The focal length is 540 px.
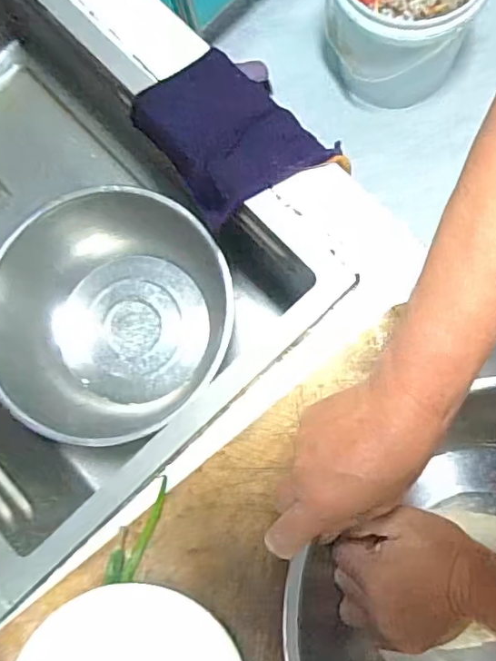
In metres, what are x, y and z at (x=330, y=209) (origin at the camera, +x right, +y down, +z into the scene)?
(0.076, -0.112, 0.500)

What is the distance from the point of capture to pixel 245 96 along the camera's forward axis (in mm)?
524

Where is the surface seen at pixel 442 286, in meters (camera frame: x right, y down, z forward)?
(0.101, -0.023, 0.277)

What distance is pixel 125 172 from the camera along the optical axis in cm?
74.6

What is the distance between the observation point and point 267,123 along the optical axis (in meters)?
0.512

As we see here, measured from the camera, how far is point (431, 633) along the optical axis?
1.146ft

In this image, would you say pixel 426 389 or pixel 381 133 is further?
pixel 381 133

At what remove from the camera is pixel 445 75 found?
4.279 ft

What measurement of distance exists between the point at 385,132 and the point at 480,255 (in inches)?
45.70

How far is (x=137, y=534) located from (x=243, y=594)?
9.7 cm

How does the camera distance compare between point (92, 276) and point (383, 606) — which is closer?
point (383, 606)

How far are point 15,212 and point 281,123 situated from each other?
0.439 m

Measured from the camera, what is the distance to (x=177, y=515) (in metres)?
0.431

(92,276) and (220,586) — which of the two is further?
(92,276)

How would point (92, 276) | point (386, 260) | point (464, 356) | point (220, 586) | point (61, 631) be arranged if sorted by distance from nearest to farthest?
1. point (464, 356)
2. point (61, 631)
3. point (220, 586)
4. point (386, 260)
5. point (92, 276)

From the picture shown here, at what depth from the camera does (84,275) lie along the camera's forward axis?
27.28 inches

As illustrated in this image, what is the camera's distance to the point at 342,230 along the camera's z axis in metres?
0.494

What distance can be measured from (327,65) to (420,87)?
0.801ft

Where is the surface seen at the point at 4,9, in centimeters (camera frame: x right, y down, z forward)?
(-32.6, -43.1, 76.0)

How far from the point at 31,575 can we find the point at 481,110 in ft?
4.350

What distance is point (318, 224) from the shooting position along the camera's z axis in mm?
495

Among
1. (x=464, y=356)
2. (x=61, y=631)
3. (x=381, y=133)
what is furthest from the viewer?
(x=381, y=133)

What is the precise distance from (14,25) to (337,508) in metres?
0.803
